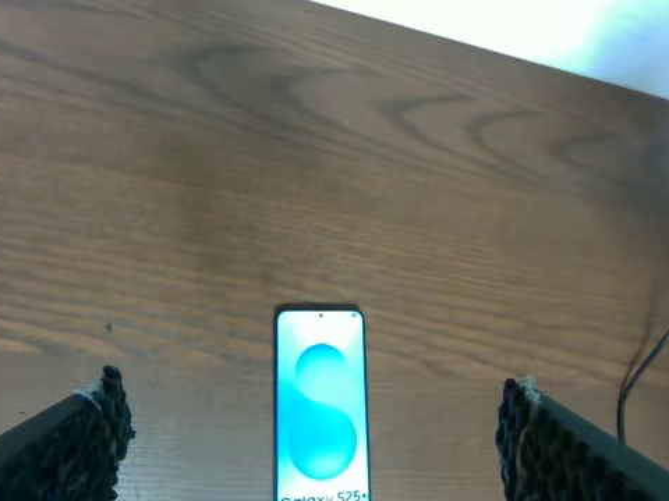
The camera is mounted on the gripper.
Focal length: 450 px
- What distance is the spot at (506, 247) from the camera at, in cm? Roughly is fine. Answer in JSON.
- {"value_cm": 45}
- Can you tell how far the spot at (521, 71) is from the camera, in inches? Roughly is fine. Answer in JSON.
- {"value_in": 20}
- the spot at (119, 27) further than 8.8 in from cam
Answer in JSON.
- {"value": true}
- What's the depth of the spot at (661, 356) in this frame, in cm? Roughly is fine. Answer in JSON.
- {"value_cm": 48}
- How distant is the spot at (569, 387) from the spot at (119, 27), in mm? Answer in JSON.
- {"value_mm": 523}
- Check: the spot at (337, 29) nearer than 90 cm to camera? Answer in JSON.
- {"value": true}
